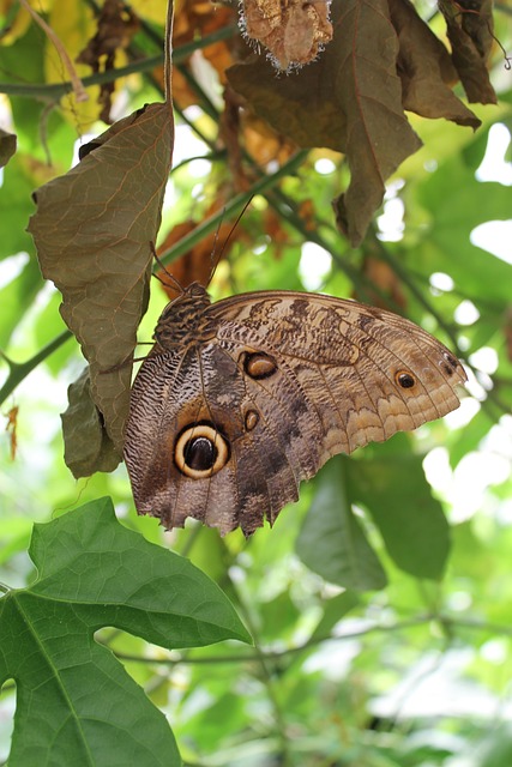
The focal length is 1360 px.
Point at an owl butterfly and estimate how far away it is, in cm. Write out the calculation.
Pixel: (271, 400)
Edges: (125, 451), (437, 340)
Apparent size = sqrt((437 - 125)**2 + (451 - 340)**2) = 331 px
Physical size ~ 9.2 cm
Distance from the camera = focal length * physical size / apparent size = 1360 * 9.2 / 331 = 37.8 cm
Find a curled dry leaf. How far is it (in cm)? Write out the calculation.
Pixel: (106, 248)
Edges: (118, 450), (120, 121)
Apparent size = sqrt((120 - 118)**2 + (450 - 121)**2) = 329 px
Physical size ~ 8.2 cm
Distance from the camera = focal length * physical size / apparent size = 1360 * 8.2 / 329 = 33.9 cm
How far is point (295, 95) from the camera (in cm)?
40.0
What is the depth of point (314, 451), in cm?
38.1
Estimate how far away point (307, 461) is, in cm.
38.2
